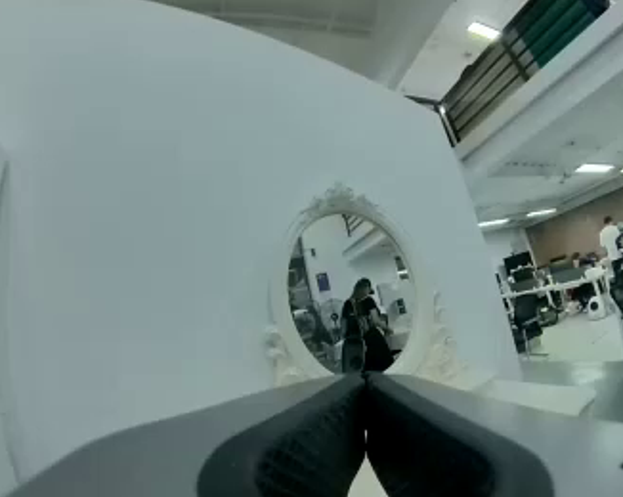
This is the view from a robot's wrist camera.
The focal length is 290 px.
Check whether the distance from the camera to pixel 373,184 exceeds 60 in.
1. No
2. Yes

1

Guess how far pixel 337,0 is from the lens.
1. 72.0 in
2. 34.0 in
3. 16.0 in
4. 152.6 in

4

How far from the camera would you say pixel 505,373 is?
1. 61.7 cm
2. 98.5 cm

2

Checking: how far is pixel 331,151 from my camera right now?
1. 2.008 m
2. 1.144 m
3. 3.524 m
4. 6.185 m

2

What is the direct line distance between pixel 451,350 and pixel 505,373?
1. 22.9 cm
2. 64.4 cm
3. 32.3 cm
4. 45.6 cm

3

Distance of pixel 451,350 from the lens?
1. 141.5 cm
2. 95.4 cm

2

